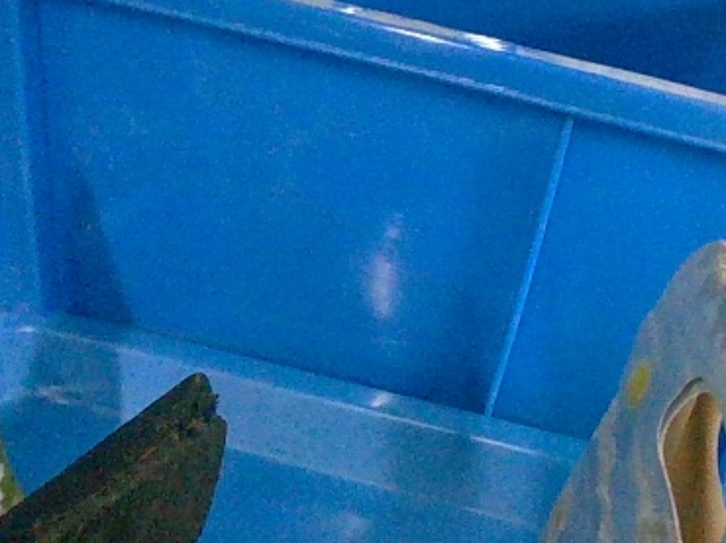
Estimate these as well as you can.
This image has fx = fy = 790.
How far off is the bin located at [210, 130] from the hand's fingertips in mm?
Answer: I estimate 205 mm.
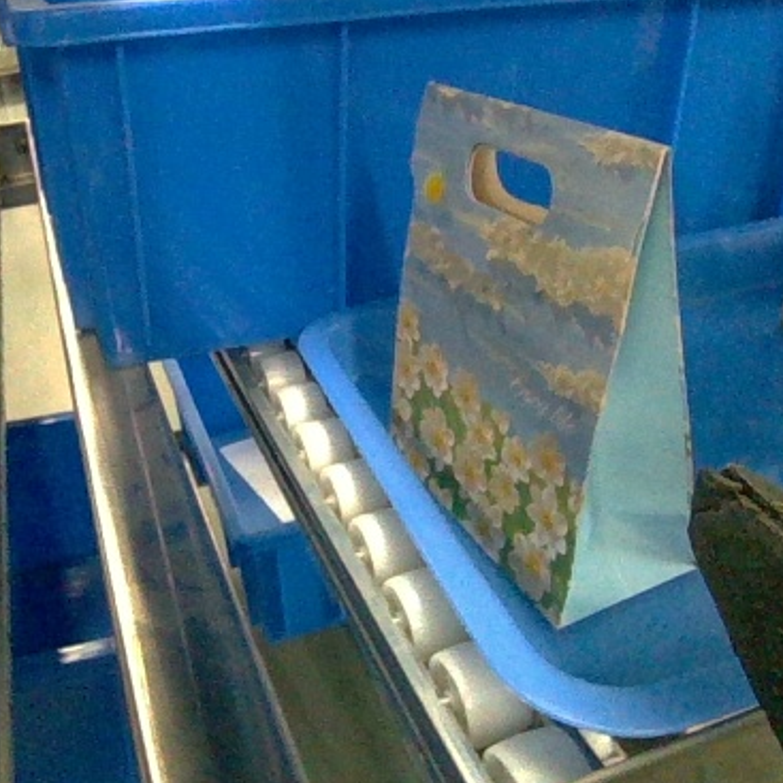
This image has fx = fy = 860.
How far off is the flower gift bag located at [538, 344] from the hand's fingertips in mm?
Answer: I estimate 176 mm.
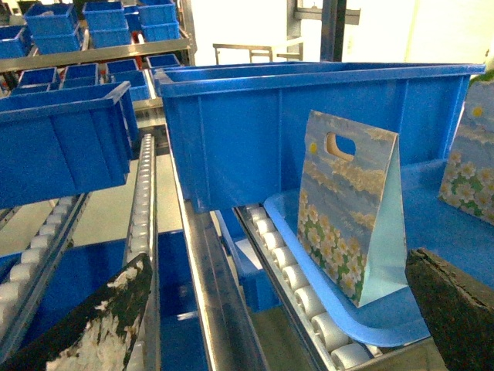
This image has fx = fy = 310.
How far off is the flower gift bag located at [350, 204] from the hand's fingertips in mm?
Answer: I estimate 177 mm.
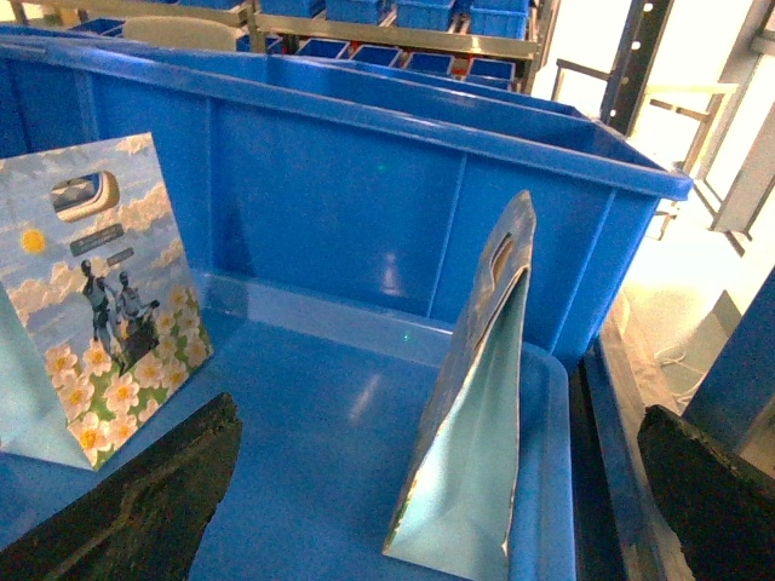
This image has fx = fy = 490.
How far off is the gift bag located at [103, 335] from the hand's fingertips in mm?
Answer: I estimate 229 mm.
